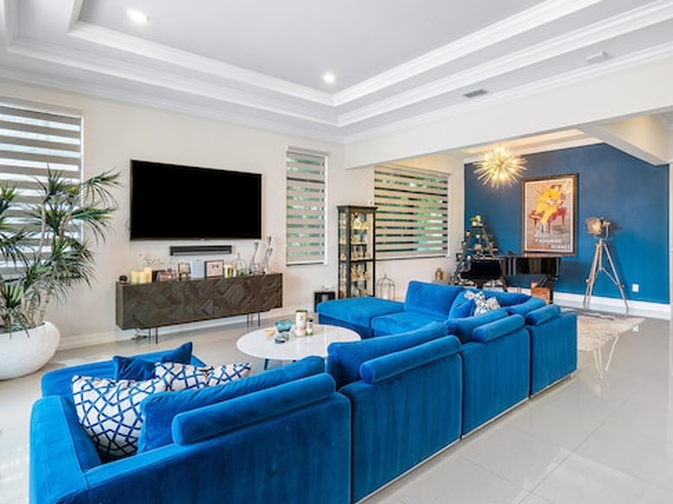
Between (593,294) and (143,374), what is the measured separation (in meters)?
7.64

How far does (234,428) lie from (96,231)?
418cm

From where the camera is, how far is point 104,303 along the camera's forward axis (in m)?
5.08

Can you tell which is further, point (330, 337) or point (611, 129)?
point (611, 129)

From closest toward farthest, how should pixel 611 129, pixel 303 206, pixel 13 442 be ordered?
pixel 13 442 → pixel 611 129 → pixel 303 206

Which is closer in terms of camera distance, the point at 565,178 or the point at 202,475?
the point at 202,475

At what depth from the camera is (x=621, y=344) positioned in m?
4.73

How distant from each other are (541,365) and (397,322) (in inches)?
58.7

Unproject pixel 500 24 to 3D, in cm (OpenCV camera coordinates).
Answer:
(151, -208, 359)

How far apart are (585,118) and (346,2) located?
8.66 feet

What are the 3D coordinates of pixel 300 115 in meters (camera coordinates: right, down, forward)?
(-0.50, -1.97, 5.89)

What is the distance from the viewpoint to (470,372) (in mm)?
2647

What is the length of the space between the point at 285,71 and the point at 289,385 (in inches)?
161

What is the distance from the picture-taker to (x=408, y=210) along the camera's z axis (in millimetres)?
8392

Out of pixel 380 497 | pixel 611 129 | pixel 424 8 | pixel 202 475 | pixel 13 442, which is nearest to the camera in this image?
pixel 202 475

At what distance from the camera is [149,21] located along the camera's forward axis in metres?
3.79

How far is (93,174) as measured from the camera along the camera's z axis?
194 inches

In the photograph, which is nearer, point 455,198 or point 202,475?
point 202,475

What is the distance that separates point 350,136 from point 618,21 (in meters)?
4.27

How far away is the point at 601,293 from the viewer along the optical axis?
715 cm

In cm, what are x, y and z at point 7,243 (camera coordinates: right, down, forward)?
(-295, -8, 393)

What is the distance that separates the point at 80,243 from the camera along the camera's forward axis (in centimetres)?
479

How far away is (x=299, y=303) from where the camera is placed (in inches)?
266
